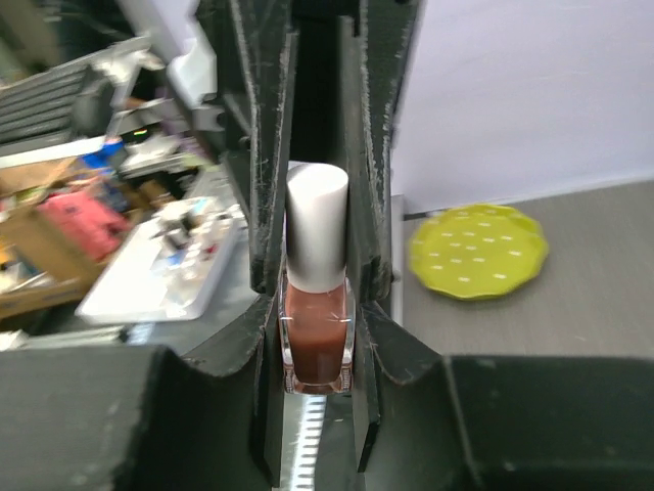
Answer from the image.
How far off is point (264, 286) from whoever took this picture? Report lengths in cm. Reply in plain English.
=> From the viewpoint of this photo, point (264, 286) is 9.5 cm away.
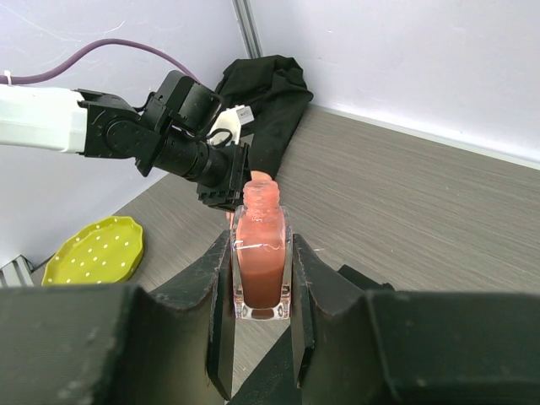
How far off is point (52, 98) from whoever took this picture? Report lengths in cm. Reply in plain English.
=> From the viewpoint of this photo, point (52, 98) is 31.8 cm away.
